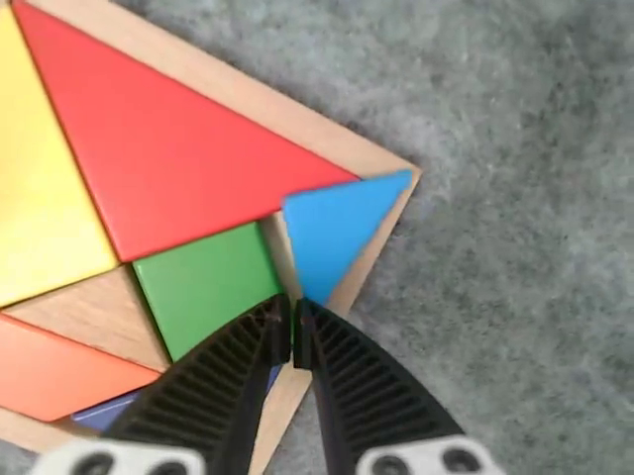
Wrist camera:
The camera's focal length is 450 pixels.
Prompt: For this image, determine the depth of the point at (x=67, y=205). No need to be exact.
Response: 12 centimeters.

Prompt: Find the distance between the green square at (x=203, y=282) and the camera. No need to be exact.
Response: Maybe 13 centimeters.

Prompt: Is the separation between the point at (x=81, y=42) and the camera under 20 centimeters?
Response: yes

